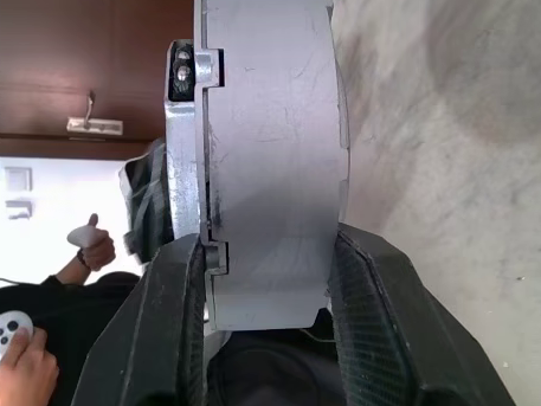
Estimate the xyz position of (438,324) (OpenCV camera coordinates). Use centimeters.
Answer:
(2.4, 1.8, 7.0)

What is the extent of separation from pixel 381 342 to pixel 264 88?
51 millimetres

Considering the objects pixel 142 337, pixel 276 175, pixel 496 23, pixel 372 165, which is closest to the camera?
pixel 142 337

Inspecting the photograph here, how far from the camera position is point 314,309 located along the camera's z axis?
0.109 meters

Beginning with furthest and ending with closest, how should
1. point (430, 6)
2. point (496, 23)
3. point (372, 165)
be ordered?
1. point (372, 165)
2. point (430, 6)
3. point (496, 23)

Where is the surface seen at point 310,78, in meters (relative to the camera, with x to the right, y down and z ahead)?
(0.008, -0.025, 0.094)

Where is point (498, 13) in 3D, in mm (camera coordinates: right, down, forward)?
(89, -74, 191)

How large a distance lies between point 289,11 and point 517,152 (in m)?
0.123

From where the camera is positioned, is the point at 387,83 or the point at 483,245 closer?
the point at 483,245

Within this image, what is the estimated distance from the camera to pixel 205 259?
9.4cm

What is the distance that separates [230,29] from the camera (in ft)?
0.314

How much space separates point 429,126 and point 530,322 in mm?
97

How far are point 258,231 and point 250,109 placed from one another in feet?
0.078

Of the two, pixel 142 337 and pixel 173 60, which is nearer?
pixel 142 337

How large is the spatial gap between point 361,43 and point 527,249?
0.160 meters

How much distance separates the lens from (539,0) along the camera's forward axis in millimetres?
175

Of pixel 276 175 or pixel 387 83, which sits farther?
pixel 387 83

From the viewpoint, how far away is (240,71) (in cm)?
9.2

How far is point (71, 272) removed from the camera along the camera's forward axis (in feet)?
2.767

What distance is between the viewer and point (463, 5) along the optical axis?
0.686 ft

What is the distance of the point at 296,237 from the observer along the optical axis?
9.4cm

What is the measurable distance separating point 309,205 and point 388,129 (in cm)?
18.3

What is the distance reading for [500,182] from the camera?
7.54 inches
